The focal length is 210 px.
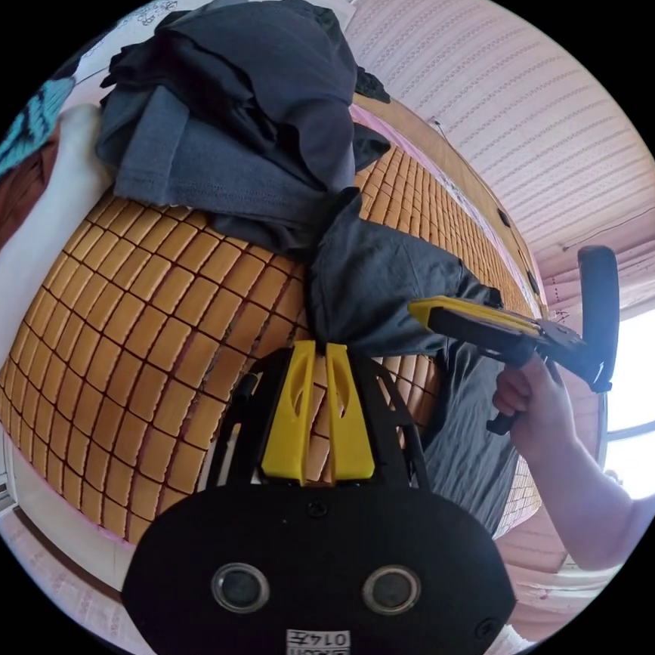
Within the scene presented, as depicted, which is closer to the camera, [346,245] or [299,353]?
[299,353]

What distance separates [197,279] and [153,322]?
0.161 feet

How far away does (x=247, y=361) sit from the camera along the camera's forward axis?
153 mm

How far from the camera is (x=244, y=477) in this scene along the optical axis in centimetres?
5.2

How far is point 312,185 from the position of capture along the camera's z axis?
16.6 cm

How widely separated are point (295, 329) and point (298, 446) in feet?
0.393

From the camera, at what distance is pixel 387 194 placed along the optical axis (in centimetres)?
30.5

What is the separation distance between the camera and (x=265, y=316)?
16.9 centimetres

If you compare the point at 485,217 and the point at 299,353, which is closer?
the point at 299,353

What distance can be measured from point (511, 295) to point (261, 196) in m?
0.738

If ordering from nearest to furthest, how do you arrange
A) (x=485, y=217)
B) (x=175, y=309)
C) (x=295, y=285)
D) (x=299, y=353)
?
(x=299, y=353) < (x=175, y=309) < (x=295, y=285) < (x=485, y=217)

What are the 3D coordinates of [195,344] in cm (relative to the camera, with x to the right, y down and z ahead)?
(-9.8, 1.2, 14.0)

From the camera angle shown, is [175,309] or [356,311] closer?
[175,309]

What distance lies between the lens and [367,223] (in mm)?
242

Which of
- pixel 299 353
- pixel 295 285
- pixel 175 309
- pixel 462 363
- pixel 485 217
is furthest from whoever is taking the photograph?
pixel 485 217

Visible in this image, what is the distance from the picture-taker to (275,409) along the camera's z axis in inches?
3.00

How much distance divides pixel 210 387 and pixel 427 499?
147mm

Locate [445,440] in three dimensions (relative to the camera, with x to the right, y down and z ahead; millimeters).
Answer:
(150, 140, 221)

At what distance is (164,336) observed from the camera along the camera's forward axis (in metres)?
0.131

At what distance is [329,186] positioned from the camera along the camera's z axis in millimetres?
171

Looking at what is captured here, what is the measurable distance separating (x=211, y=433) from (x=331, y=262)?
17.7 cm

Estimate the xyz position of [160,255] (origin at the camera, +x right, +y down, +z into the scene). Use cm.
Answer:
(-14.0, -6.3, 14.2)

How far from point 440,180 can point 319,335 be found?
647 millimetres
